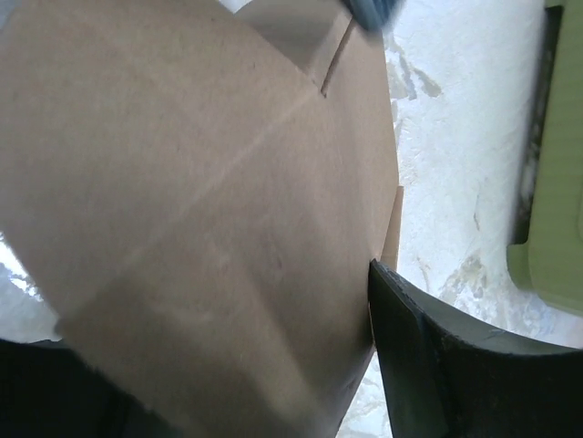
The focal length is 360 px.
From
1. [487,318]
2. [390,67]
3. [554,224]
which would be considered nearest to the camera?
[390,67]

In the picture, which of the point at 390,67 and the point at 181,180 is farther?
the point at 390,67

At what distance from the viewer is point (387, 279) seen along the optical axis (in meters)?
0.120

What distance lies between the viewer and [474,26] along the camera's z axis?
29.9 centimetres

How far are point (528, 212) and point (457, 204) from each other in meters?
0.121

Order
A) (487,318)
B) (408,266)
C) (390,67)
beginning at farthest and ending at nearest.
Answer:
1. (487,318)
2. (408,266)
3. (390,67)

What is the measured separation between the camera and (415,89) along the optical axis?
0.891 ft

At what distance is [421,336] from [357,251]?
0.040m

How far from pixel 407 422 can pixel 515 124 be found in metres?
0.341

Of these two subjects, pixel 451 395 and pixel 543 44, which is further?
pixel 543 44

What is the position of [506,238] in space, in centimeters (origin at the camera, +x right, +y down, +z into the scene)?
(20.7, 1.4, 35.6)

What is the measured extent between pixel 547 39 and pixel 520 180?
14.4 cm

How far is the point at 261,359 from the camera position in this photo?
0.076 meters

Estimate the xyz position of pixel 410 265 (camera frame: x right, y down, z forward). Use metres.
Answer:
(0.090, 0.032, 0.288)

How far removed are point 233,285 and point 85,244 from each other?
0.026 metres

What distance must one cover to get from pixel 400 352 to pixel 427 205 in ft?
0.691

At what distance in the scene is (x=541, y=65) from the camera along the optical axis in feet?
1.169

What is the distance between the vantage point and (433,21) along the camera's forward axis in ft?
0.896

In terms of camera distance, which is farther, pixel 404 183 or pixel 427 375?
pixel 404 183

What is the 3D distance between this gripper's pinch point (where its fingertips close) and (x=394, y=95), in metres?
0.173

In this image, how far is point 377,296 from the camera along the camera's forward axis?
12.7 cm

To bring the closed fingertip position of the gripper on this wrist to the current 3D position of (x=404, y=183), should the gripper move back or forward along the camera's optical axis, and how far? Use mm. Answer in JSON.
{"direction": "forward", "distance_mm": 126}

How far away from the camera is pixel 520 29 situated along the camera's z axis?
0.333 m

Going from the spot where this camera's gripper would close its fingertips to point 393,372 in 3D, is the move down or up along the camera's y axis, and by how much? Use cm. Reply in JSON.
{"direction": "down", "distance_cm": 2.8}

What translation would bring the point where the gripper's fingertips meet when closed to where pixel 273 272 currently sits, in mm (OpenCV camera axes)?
(-4, -8, -71)

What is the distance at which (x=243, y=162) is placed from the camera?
0.069 m

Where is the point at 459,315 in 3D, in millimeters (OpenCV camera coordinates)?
(40, 23, 89)
